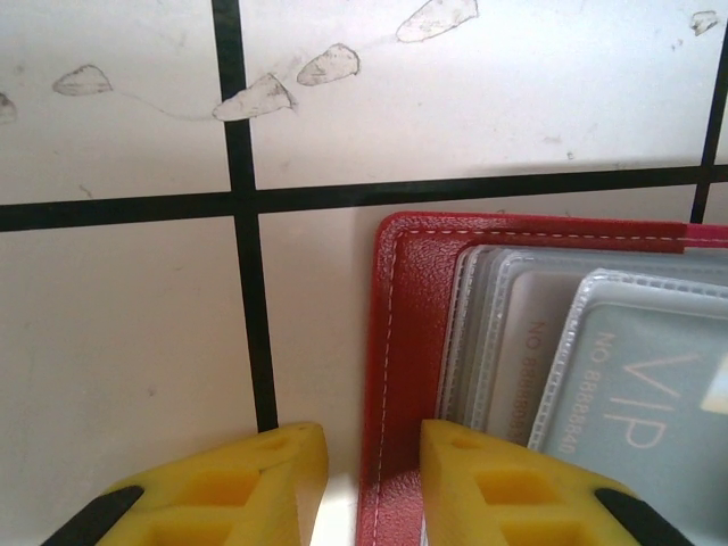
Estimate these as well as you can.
What's the z-distance of the point at (x=223, y=195) from the camera?
7.3cm.
I want to know how far the point at (x=329, y=488) is from the camera.
9.5cm.
Tell which is farther away: the point at (x=538, y=464) or the point at (x=630, y=143).
The point at (x=630, y=143).
Depth of the point at (x=652, y=321) from the viewer?
7.3cm.
